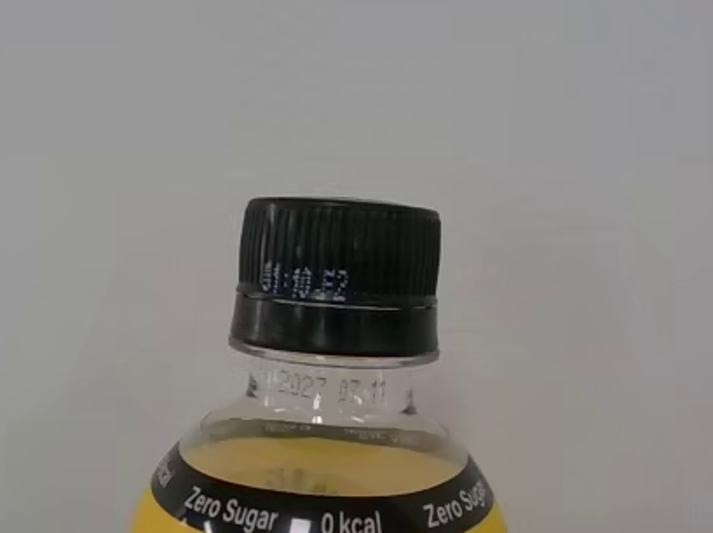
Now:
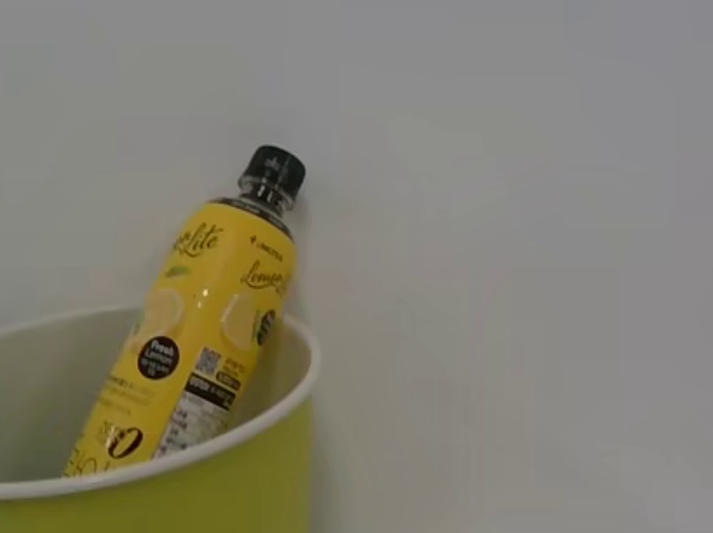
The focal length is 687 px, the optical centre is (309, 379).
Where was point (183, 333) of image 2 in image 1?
out of view
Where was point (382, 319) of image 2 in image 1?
out of view
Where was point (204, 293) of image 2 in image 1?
out of view
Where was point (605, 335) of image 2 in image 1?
out of view
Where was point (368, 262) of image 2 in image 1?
out of view
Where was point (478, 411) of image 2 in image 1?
out of view
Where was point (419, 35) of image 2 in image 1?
out of view
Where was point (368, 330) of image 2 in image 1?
out of view
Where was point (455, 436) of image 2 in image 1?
out of view
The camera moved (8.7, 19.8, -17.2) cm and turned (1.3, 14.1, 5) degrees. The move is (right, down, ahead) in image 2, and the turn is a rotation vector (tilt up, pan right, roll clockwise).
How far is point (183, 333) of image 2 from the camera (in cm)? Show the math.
In image 1: out of view, so can't triangulate
Depth by eye ≈ 32.0 cm
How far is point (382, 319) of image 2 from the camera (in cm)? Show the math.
In image 1: out of view, so can't triangulate
Depth by eye ≈ 40.6 cm
